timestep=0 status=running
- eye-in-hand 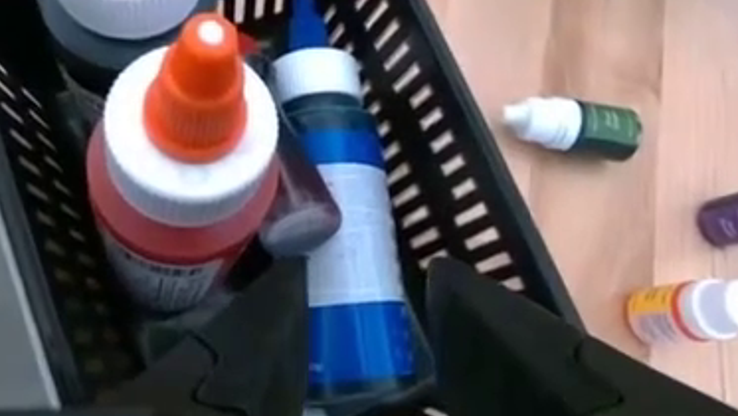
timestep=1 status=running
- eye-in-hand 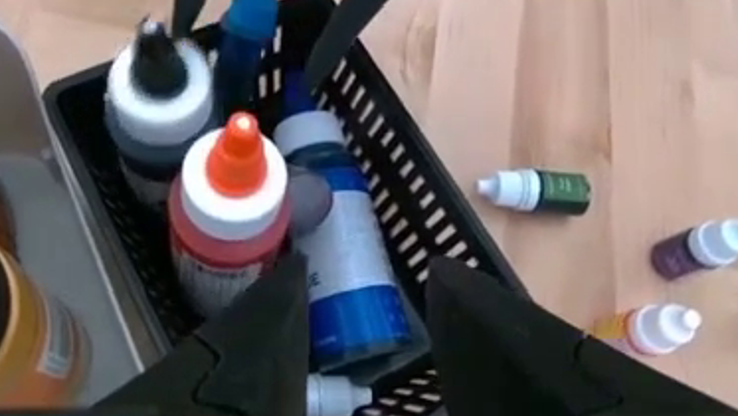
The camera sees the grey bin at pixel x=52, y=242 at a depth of 23.6cm.
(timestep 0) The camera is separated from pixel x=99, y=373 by 13.7cm.
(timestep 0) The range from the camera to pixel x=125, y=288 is 15.8cm.
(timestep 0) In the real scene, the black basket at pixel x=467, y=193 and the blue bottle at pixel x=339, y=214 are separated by 3.6cm, point to point.
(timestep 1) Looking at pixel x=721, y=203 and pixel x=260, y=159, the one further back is pixel x=721, y=203.
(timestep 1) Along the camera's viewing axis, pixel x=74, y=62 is 26.8cm out.
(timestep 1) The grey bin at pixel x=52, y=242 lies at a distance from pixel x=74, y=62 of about 8.4cm.
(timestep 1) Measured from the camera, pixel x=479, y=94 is 31.2cm away.
